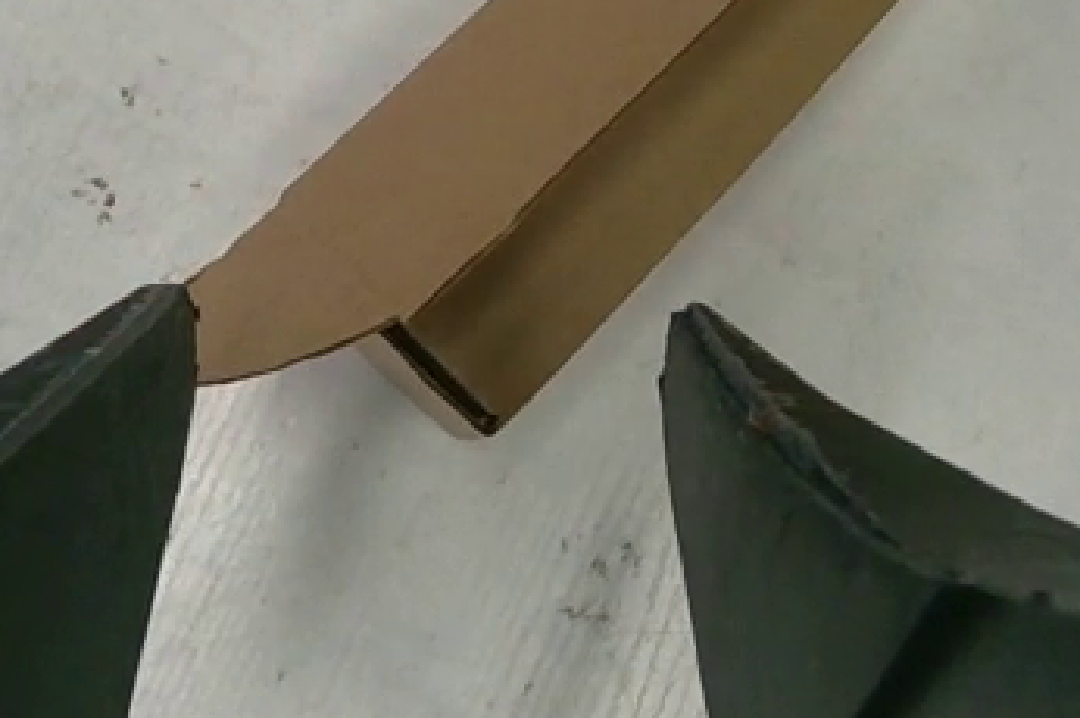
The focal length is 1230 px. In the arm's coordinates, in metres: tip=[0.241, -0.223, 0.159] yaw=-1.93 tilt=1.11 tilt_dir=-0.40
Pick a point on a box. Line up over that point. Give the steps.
Box: at (504, 201)
Going straight down, the gripper lands at: (416, 365)
Gap right in the image ~ 0.012 m
Gap up in the image ~ 0.022 m
Image right, in the arm's axes = (cos(yaw), sin(yaw)) = (cos(-1.93), sin(-1.93)) = (-0.352, -0.936)
Image up, in the arm's axes = (-sin(yaw), cos(yaw)) = (0.936, -0.352)
Move = gap right * image right + gap up * image up = 0.012 * (-0.352, -0.936) + 0.022 * (0.936, -0.352) = (0.016, -0.019) m
New position = tip + move = (0.241, -0.223) + (0.016, -0.019) = (0.257, -0.242) m
Length of the move = sqrt(0.016**2 + (-0.019)**2) = 0.025 m
Already lined up (within 0.02 m)? 0.025 >= 0.02, so no
